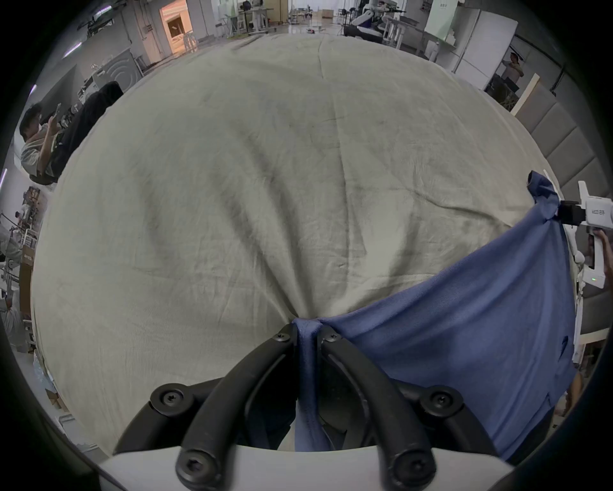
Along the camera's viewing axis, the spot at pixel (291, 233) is 4.5 in out.
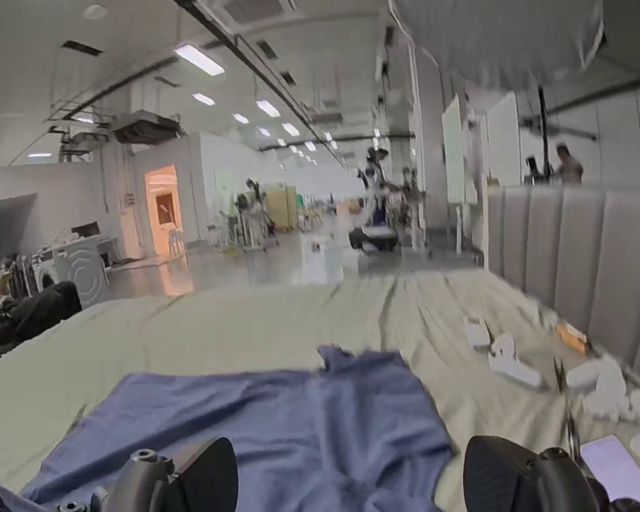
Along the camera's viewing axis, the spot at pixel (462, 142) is 144.4 in out.
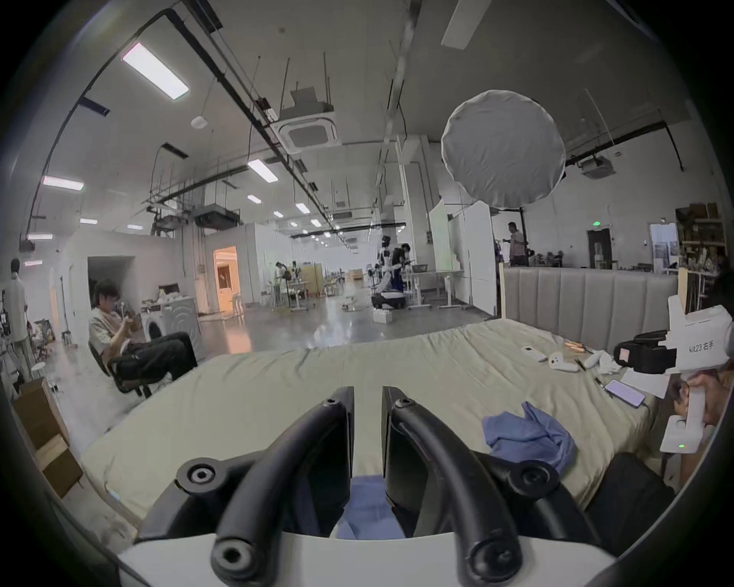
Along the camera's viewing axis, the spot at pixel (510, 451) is 13.4 in out.
